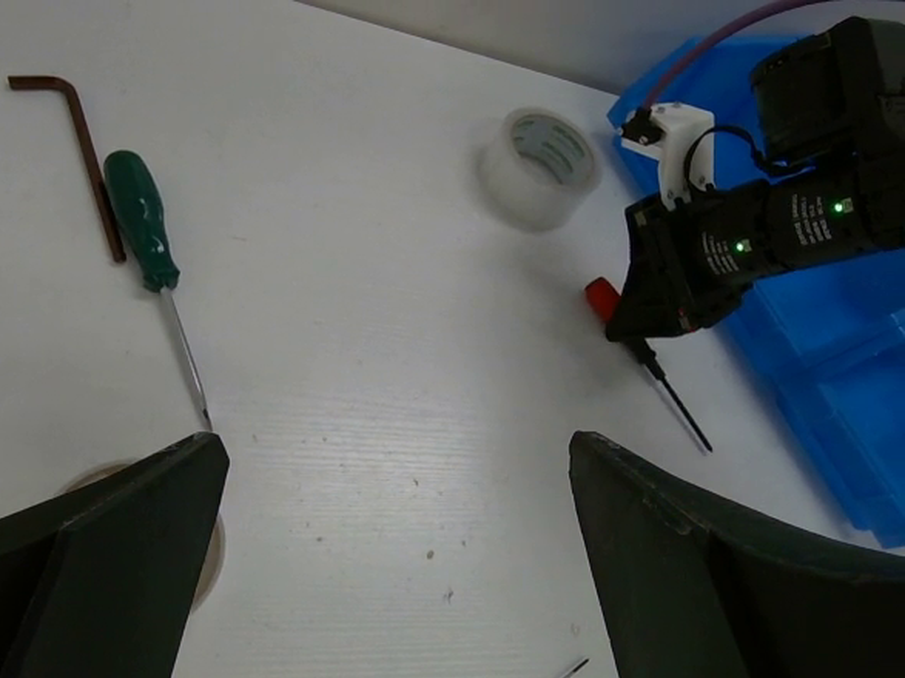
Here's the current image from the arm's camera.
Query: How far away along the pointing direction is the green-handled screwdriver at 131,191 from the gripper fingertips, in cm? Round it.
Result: 25 cm
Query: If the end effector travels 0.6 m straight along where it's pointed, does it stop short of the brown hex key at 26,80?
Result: Nope
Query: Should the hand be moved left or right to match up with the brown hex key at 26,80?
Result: Left
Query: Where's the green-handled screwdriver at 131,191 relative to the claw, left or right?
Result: Left
